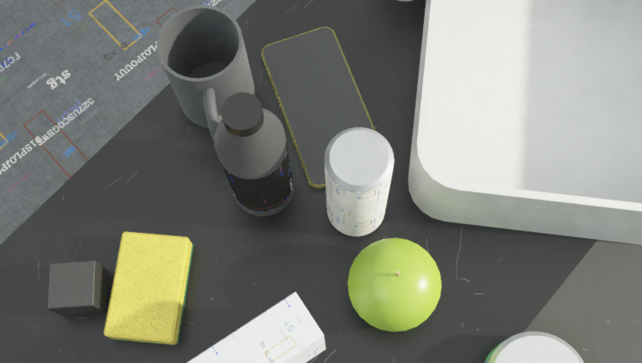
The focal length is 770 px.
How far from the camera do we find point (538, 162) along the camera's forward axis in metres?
0.716

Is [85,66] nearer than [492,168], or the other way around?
[492,168]

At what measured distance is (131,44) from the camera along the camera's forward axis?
1.743 meters

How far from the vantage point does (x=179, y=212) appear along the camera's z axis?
71.2 centimetres

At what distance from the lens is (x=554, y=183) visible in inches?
27.93

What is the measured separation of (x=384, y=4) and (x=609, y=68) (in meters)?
0.229

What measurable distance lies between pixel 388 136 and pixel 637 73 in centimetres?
24.9

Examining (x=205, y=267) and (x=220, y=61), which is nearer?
(x=205, y=267)

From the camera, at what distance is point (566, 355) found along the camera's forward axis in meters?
0.627

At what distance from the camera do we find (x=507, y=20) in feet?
2.517

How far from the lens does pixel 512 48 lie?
2.482 feet

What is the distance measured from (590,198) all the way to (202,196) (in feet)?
1.119

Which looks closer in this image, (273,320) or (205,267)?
(273,320)

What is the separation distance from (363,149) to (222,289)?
0.199m

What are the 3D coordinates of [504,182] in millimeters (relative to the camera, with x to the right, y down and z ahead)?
(169, 1, 711)

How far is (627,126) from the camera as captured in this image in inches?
28.60

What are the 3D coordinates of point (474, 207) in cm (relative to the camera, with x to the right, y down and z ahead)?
(13.0, 2.2, 65.5)
